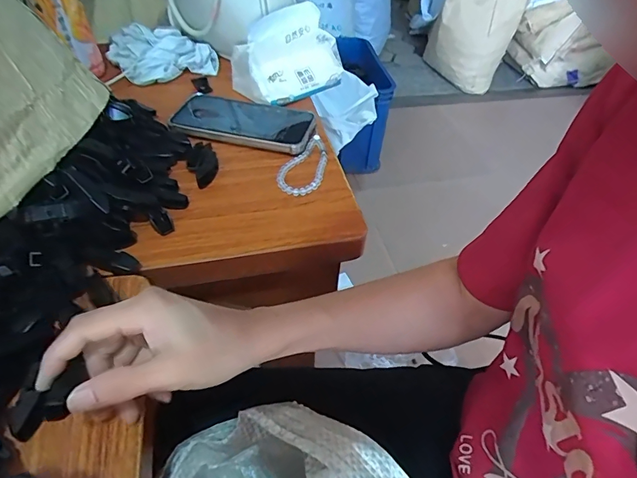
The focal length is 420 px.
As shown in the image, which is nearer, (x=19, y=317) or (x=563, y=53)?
(x=19, y=317)

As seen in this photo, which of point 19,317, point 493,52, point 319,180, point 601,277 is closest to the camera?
point 601,277

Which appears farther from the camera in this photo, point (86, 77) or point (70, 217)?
point (86, 77)

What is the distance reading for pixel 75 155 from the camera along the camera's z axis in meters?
0.380

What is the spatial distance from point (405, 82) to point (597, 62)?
0.824 m

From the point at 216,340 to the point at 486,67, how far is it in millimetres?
1901

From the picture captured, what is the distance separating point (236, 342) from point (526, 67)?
2056mm

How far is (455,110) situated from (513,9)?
0.439m

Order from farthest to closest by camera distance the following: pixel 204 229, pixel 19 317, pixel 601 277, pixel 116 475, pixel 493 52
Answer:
pixel 493 52 > pixel 204 229 > pixel 19 317 > pixel 116 475 > pixel 601 277

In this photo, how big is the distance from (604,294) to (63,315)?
1.158ft

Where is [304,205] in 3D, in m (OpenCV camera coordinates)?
(-0.015, -0.034, 0.432)

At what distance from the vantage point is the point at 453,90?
186.7cm

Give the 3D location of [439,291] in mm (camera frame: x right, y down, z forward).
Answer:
(99, 43, 347)

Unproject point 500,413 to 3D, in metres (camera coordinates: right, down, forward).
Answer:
(0.139, 0.133, 0.322)

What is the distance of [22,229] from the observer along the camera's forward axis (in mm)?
336

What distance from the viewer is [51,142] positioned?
35.1cm

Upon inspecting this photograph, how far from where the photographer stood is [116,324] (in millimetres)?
249

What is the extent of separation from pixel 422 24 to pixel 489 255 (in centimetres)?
205.6

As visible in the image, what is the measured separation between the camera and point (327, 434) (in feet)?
0.936

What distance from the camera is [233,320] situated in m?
0.277

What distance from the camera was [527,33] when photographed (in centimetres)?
175.7

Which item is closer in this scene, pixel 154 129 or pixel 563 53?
pixel 154 129

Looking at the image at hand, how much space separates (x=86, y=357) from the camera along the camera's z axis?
262 mm
